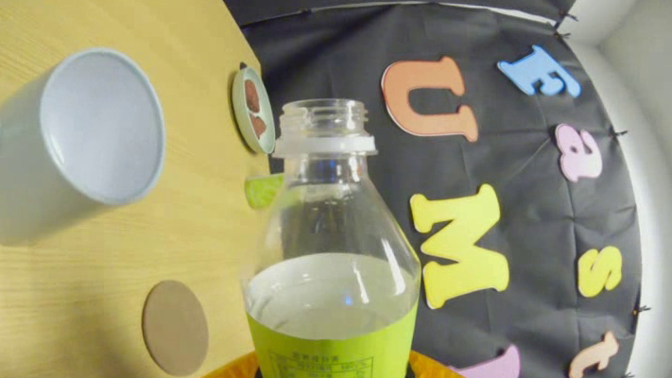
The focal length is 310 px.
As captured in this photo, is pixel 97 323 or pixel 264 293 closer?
pixel 264 293

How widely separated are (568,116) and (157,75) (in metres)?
1.211

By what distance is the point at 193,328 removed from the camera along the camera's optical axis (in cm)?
28.7

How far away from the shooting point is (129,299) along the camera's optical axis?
0.206 m

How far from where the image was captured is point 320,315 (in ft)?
0.263

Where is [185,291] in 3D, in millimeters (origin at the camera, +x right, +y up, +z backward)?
(-177, -130, -304)

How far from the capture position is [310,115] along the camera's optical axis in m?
0.099

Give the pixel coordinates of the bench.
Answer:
(38, 320)

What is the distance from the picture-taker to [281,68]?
0.841m

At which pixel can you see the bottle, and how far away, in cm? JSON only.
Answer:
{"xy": [331, 301], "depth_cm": 8.2}

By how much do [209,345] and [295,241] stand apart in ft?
1.059

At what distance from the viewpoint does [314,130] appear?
0.099 meters

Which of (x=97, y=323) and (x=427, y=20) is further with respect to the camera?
(x=427, y=20)

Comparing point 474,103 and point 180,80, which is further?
point 474,103

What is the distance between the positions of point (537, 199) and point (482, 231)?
0.237m

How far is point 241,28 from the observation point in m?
0.841

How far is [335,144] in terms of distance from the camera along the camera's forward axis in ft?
0.316

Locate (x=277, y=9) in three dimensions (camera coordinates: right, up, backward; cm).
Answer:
(-19.0, 69.3, -82.2)
